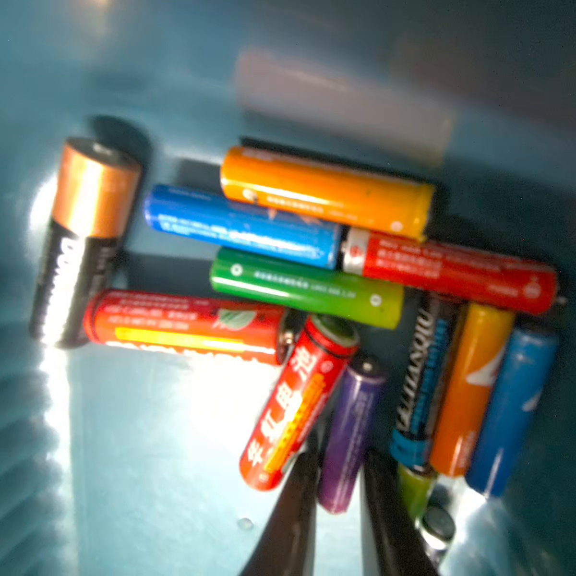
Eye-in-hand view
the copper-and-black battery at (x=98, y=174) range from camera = 64 millimeters.
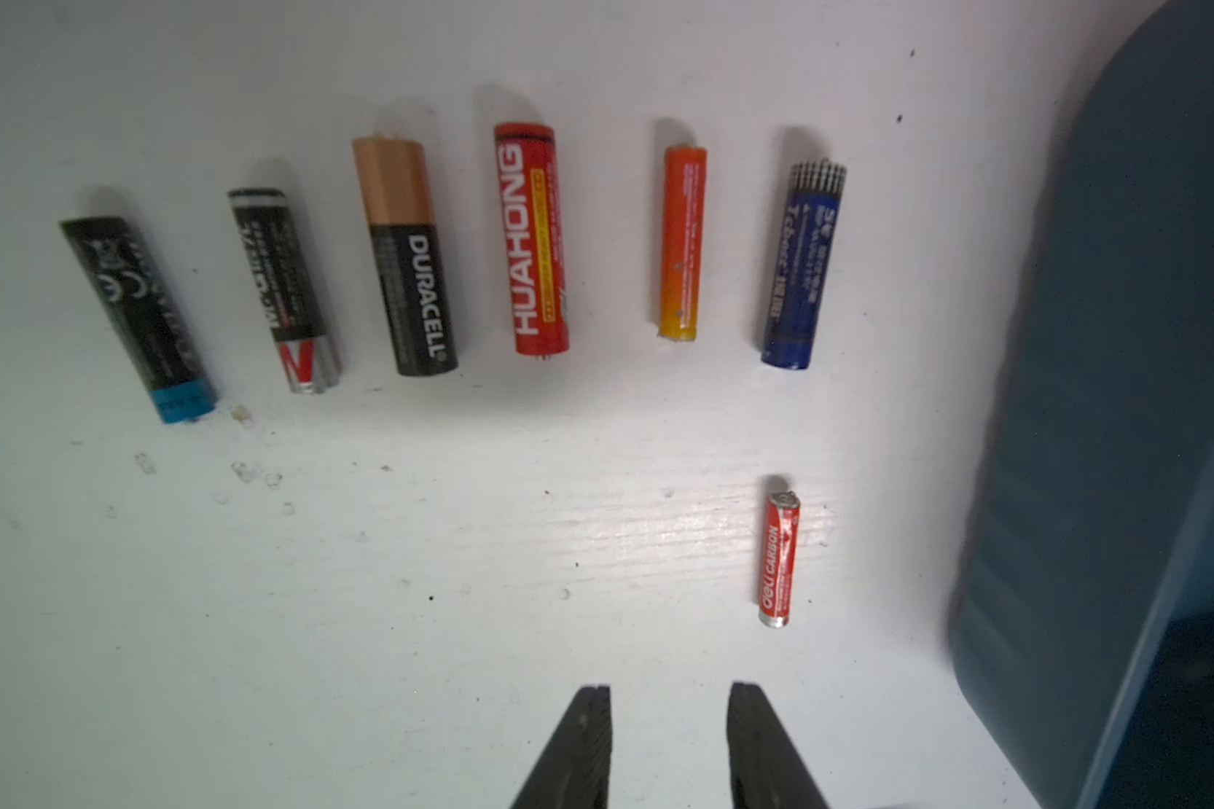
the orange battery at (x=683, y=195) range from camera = 115 millimeters.
